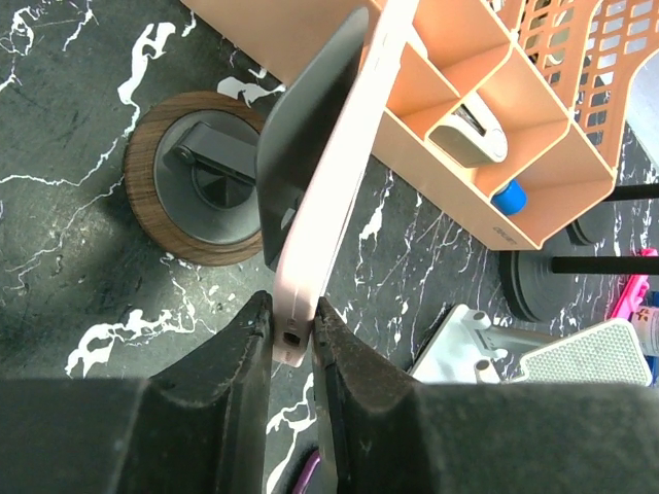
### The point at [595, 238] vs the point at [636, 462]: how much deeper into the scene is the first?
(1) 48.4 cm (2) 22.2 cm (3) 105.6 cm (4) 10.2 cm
(1)

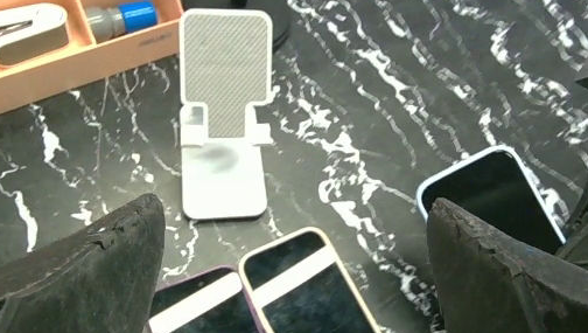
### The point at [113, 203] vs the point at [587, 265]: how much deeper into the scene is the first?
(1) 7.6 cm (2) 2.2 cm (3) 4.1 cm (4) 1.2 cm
(1)

